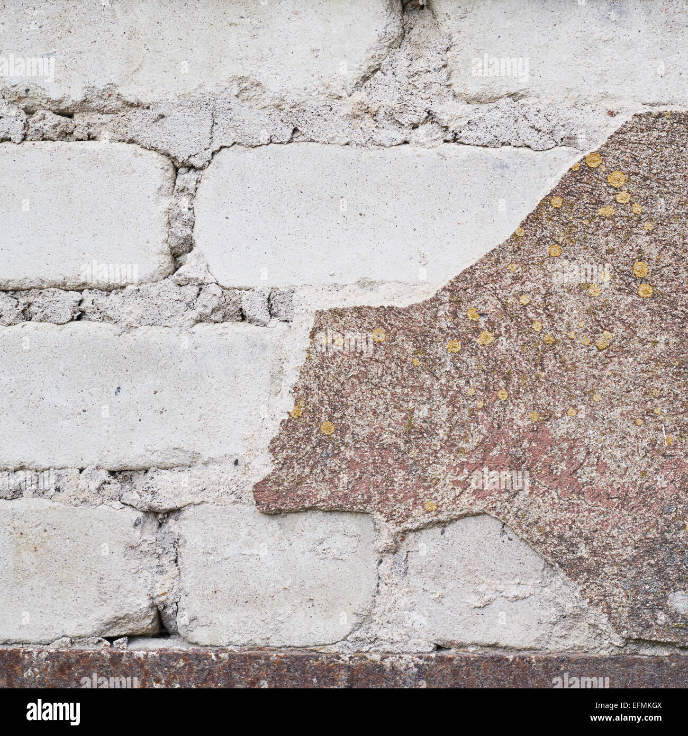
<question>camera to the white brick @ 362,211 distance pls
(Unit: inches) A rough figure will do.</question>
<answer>21 in</answer>
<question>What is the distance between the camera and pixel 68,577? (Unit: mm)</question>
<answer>544 mm</answer>
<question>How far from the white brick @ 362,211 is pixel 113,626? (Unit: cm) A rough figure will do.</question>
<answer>30 cm</answer>
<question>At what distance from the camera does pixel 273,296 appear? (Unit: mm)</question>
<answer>547 mm</answer>
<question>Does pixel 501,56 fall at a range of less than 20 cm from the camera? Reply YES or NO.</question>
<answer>NO</answer>
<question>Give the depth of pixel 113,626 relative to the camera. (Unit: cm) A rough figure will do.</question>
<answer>54 cm</answer>
